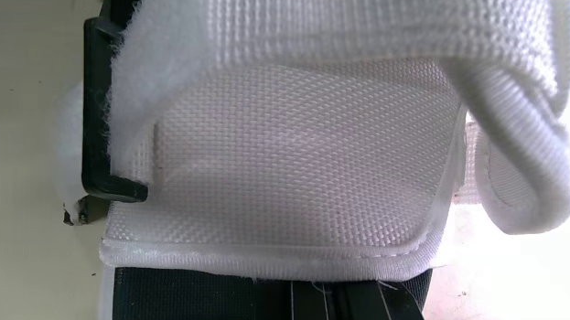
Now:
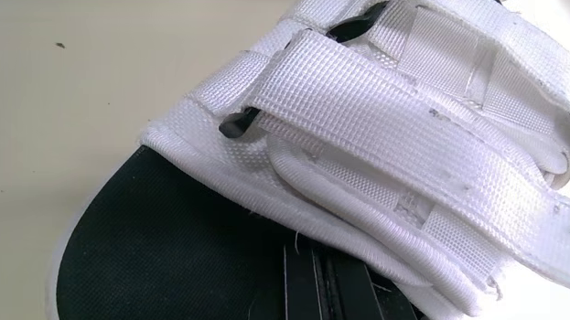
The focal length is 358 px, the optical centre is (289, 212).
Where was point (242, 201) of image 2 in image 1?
moved
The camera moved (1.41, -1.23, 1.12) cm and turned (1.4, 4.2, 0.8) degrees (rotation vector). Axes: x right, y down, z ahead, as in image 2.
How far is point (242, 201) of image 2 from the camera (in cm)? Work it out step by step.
Match in image 1: it moved, so can't triangulate
Depth by eye ~ 8.1 cm
